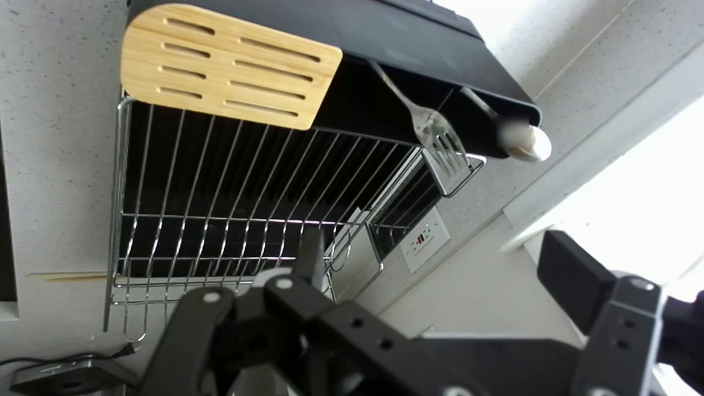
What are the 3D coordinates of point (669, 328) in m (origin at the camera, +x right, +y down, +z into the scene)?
(0.085, 0.035, 0.110)

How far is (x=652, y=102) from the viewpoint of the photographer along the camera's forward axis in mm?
481

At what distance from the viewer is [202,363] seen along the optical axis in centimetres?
8.4

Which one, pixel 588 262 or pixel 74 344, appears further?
pixel 74 344

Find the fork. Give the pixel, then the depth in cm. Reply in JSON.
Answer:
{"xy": [431, 126], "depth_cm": 29.9}

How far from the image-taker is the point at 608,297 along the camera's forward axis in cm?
11.7

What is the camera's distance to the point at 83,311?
2.406 feet

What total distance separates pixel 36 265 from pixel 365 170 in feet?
1.681

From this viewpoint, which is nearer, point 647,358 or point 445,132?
point 647,358

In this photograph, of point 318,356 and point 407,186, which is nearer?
point 318,356

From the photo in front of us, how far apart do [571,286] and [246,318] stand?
107mm

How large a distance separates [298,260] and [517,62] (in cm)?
51.7

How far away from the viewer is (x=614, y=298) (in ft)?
0.347

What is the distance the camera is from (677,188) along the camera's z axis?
499mm

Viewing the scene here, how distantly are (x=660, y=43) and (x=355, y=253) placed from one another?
60.1 centimetres

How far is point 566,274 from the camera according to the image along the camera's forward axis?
14.1 centimetres

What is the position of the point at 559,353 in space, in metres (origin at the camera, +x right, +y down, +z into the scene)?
(0.046, 0.035, 0.091)

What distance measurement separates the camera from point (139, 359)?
968 millimetres
